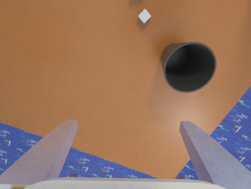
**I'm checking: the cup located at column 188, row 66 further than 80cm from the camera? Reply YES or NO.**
NO

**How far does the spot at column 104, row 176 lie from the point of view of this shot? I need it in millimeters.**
1634mm or so.

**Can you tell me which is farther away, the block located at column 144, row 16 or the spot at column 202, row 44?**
That would be the block located at column 144, row 16.

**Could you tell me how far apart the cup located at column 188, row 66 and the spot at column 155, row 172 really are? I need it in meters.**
They're about 0.375m apart.

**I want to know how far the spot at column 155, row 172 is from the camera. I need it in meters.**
Close to 0.548m.

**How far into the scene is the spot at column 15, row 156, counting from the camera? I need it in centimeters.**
156.0cm.

